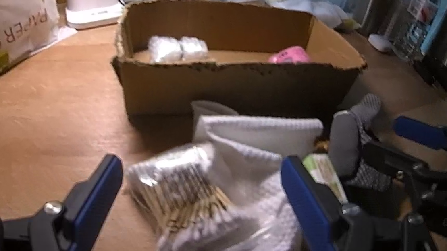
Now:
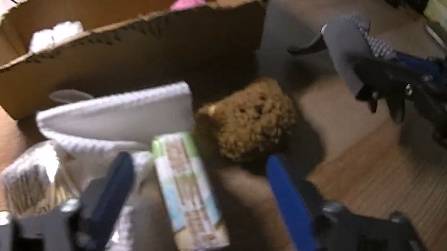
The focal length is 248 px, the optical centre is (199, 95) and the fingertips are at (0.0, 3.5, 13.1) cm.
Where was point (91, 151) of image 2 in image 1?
[261, 159]
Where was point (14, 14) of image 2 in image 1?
[135, 11]
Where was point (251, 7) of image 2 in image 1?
[352, 72]
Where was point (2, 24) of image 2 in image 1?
[126, 16]
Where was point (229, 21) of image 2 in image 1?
[334, 79]
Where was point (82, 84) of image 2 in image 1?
[218, 99]
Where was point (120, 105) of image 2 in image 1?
[278, 126]
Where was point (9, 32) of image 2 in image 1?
[128, 26]
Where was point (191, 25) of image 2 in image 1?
[314, 76]
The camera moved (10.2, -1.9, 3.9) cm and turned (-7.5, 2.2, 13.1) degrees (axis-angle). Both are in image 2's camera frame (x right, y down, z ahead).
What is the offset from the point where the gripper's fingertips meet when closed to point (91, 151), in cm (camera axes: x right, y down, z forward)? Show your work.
Same point in image 1: (261, 159)
Lens distortion: too large to triangulate
Depth by eye ≈ 12.5 cm
Right of the camera ≈ -5.9 cm
Down from the camera ≈ 3.1 cm
Offset = (right, down, depth) - fingertips = (-5.9, 3.1, 12.5) - (0.0, 3.5, 13.1) = (-5.9, -0.4, -0.6) cm
Between the fingers? no
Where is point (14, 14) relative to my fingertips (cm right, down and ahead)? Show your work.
Same point in image 1: (135, 11)
Lens distortion: too large to triangulate
Depth by eye ≈ 21.4 cm
Right of the camera ≈ -21.1 cm
Down from the camera ≈ -9.2 cm
Offset = (right, down, depth) - fingertips = (-21.1, -9.2, 21.4) - (0.0, 3.5, 13.1) = (-21.1, -12.7, 8.3) cm
Between the fingers? no
